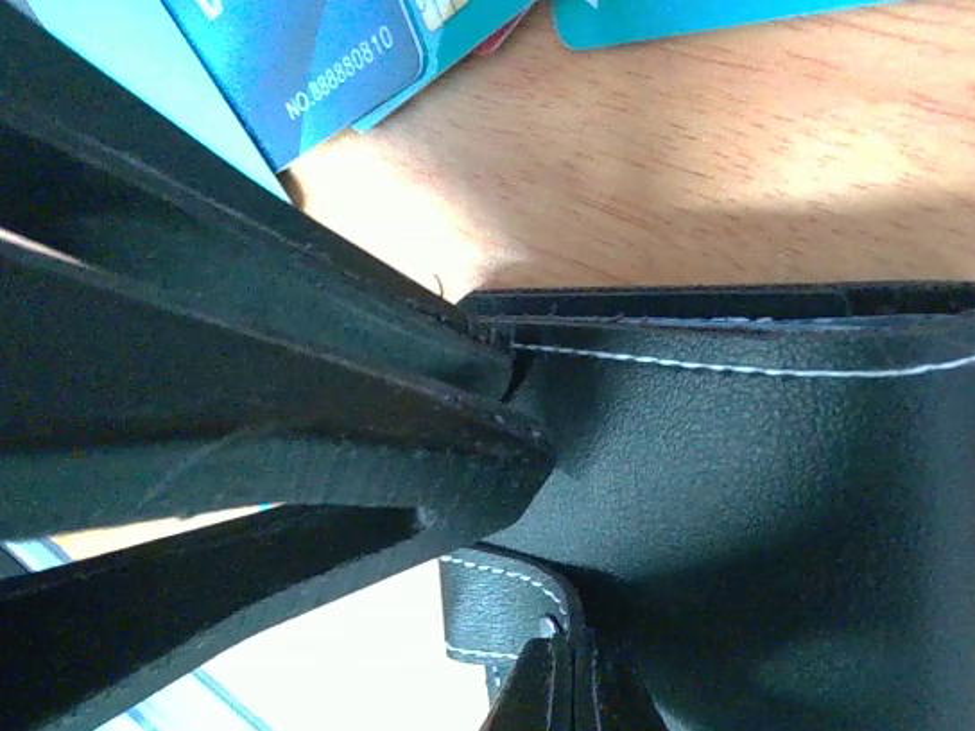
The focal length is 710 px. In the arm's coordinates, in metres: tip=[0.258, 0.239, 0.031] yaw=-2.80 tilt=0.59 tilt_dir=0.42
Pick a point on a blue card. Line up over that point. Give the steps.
Blue card: at (300, 67)
Going straight down, the gripper lands at: (654, 580)
Offset right in the image ≈ -0.060 m
Offset up in the image ≈ 0.072 m
Image right, in the arm's axes = (cos(yaw), sin(yaw)) = (cos(-2.80), sin(-2.80)) = (-0.942, -0.335)
Image up, in the arm's axes = (-sin(yaw), cos(yaw)) = (0.335, -0.942)
Move = offset right × image right + offset up × image up = -0.060 × (-0.942, -0.335) + 0.072 × (0.335, -0.942) = (0.081, -0.048) m
New position = tip + move = (0.258, 0.239) + (0.081, -0.048) = (0.339, 0.191) m
Length of the move = √(0.081² + (-0.048)²) = 0.094 m
Lined up to begin with (within 0.02 m)? 0.094 ≥ 0.02, so no
